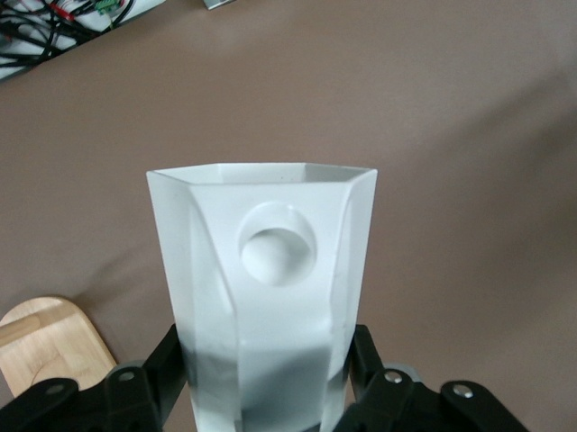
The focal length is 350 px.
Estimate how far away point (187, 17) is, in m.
0.527
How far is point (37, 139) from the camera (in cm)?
50.5
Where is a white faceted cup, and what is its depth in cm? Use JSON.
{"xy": [263, 240], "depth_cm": 11.4}
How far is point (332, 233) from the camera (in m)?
0.113
